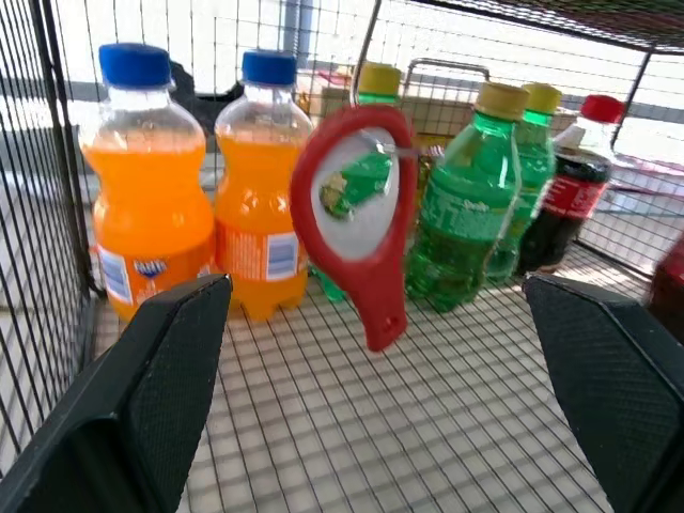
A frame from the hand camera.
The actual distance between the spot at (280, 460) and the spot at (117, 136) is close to 0.185 meters.
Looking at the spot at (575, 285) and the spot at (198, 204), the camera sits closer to the spot at (575, 285).
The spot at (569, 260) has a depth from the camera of 0.473 meters.
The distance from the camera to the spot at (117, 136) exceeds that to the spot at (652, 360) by 0.143 meters.
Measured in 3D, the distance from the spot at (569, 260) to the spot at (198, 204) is 0.409 meters.
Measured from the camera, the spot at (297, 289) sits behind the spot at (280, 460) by 0.088 meters.
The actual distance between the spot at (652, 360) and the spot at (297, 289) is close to 0.261 meters.
